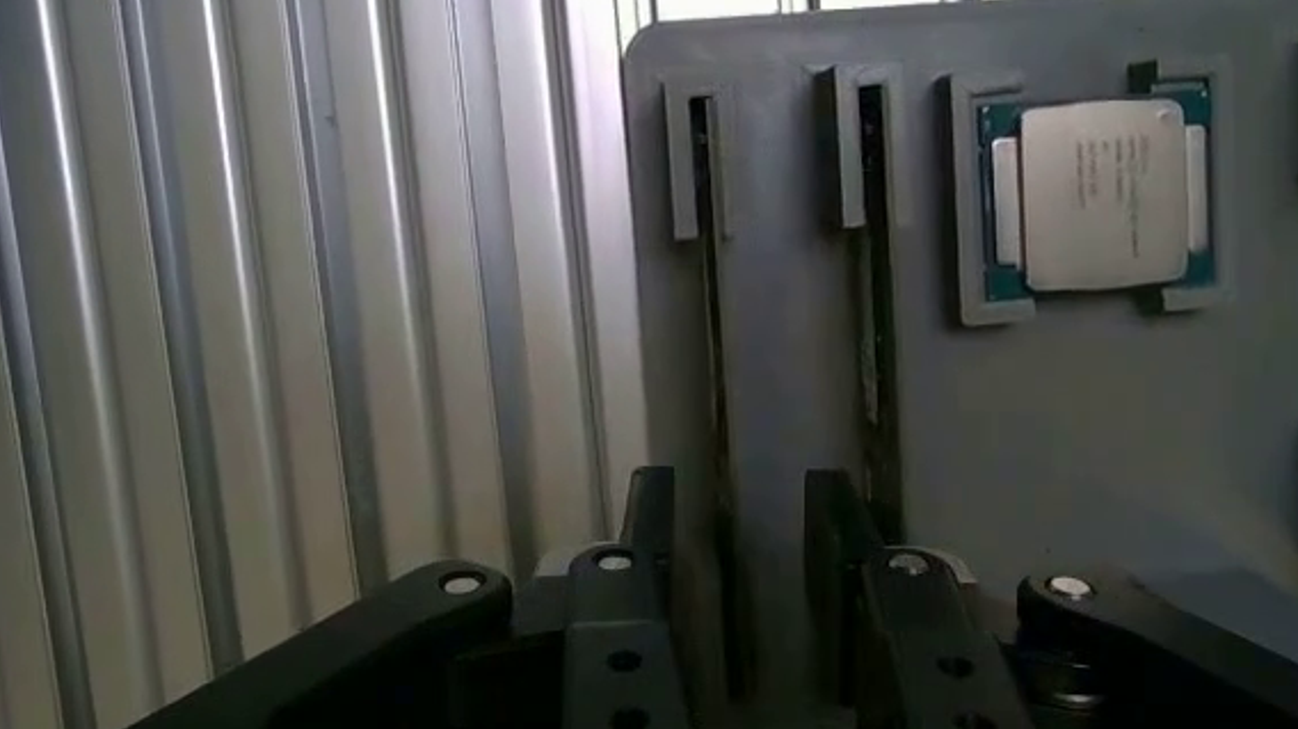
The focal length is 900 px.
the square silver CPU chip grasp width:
3.8 centimetres.
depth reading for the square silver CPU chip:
20.1 centimetres.
